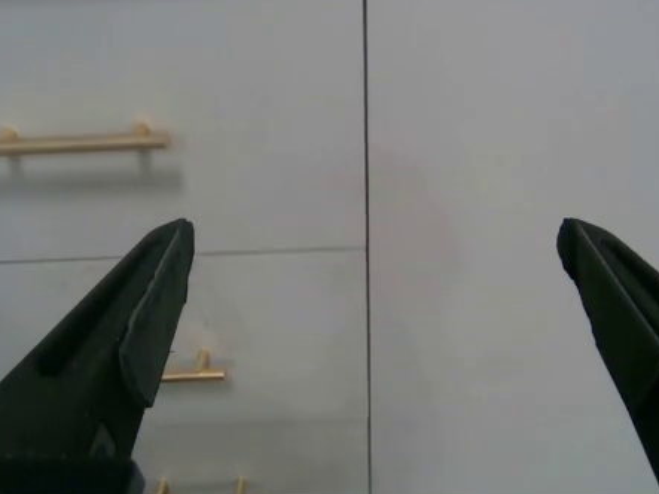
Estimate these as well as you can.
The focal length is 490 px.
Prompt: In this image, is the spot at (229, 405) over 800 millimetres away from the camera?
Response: Nope.

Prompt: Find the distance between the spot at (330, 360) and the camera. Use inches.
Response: 18.2 inches.

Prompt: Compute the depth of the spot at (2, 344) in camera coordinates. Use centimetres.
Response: 44.5 centimetres.

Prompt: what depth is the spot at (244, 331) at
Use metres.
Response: 0.440 metres.

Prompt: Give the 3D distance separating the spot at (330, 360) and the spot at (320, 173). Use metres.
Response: 0.198 metres.

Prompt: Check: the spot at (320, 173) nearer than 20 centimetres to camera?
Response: Nope.

